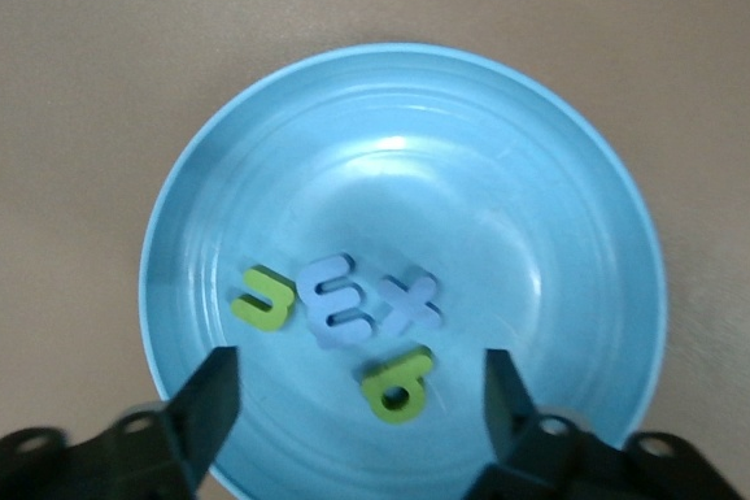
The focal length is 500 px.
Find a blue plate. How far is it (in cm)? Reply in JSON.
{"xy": [409, 159], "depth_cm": 20.3}
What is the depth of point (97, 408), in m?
0.232
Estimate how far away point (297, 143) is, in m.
0.201
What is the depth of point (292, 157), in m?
0.203
